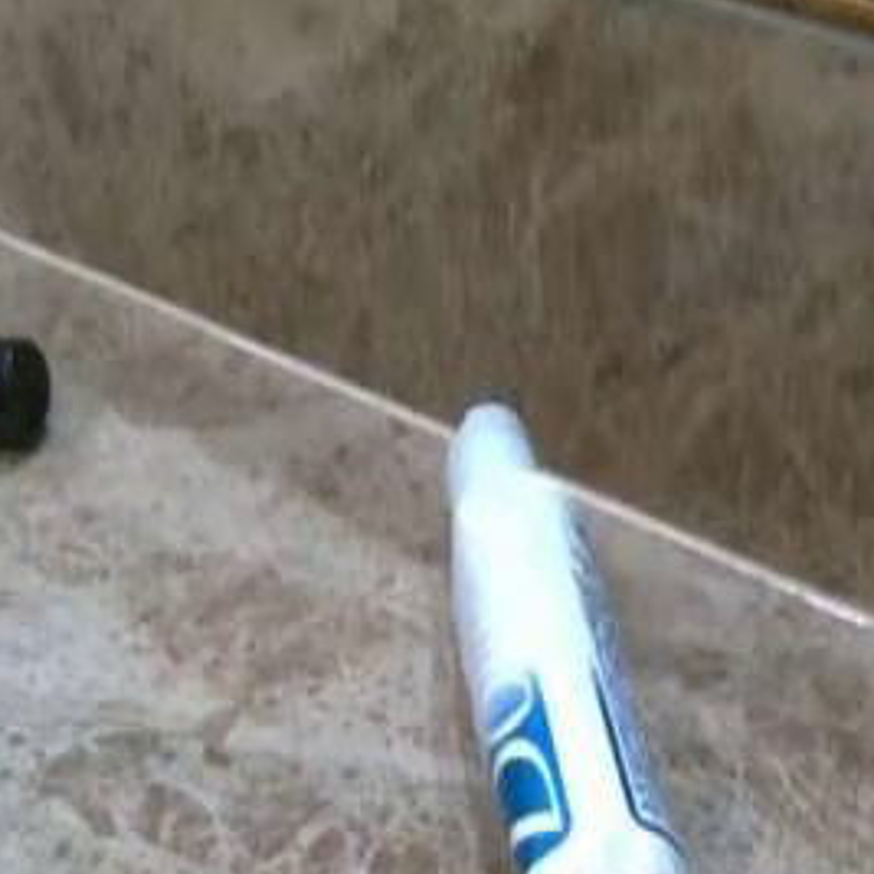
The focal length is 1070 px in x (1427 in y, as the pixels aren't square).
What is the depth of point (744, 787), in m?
0.28
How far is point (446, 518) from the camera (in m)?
0.34
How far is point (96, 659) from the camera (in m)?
0.29
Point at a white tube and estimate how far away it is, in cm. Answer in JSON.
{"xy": [577, 790], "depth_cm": 20.7}
